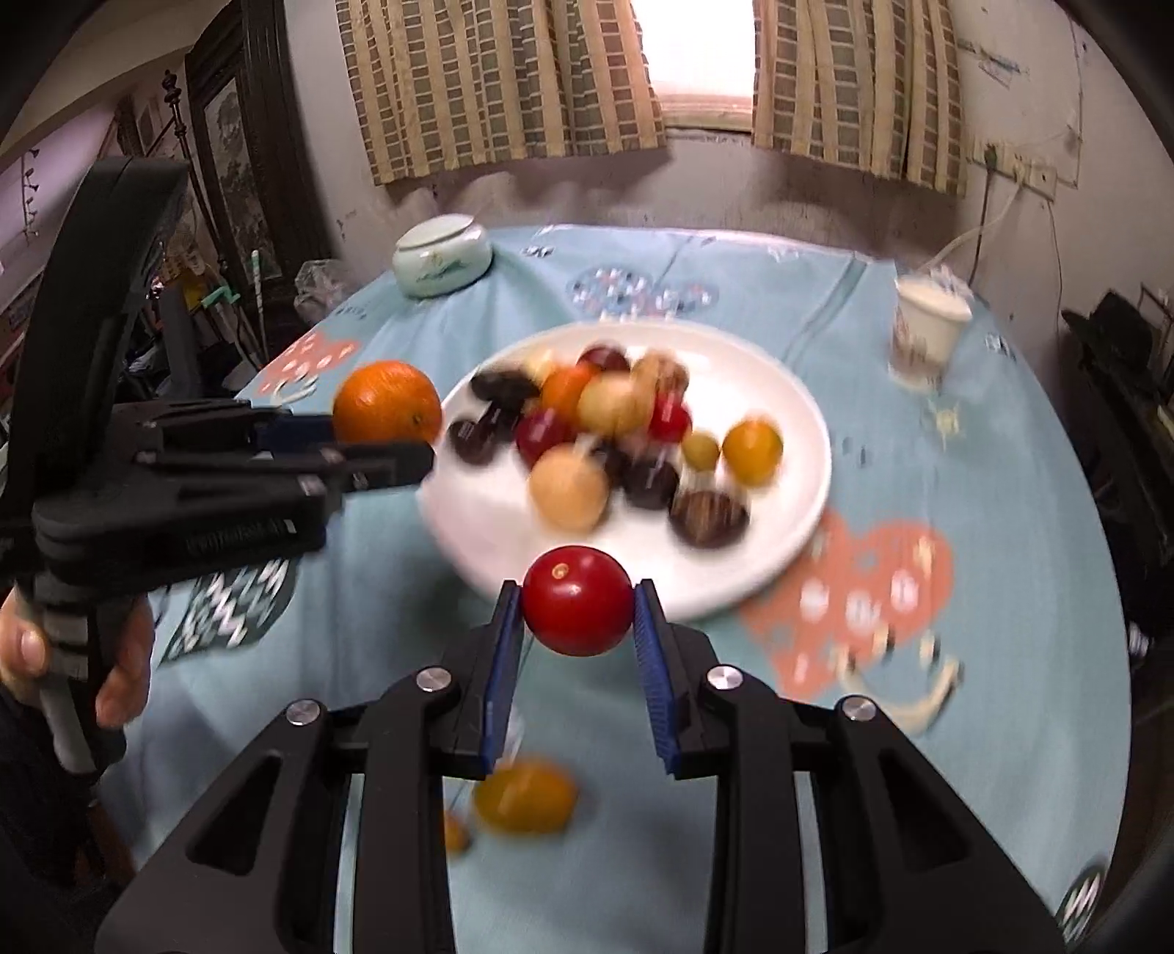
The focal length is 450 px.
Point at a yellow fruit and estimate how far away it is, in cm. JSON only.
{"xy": [523, 795], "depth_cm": 14.0}
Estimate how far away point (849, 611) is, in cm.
20.0
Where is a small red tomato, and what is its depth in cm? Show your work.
Pixel: (579, 601)
Opposite edges: (578, 545), (578, 657)
Apparent size = 657 − 545 = 112 px
Physical size ≈ 3.0 cm
Depth = focal length × physical size / apparent size = 450 × 3.0 / 112 = 12.1 cm
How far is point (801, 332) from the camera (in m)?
0.370
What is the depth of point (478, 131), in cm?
89.5
